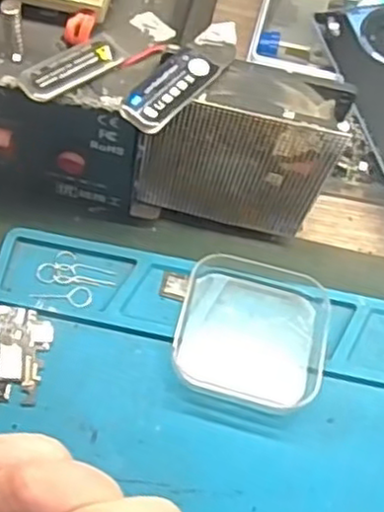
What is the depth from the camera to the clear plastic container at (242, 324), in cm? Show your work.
Edge pixels: (178, 318), (325, 356)
Physical size parallel to the image plane ≈ 6.8 cm
Size in the image = √((325 − 178)² + (356 − 318)²) = 152 px
Focal length ≈ 690 px
Distance from the camera = focal length × physical size / size in the image = 690 × 6.8 / 152 = 30.9 cm
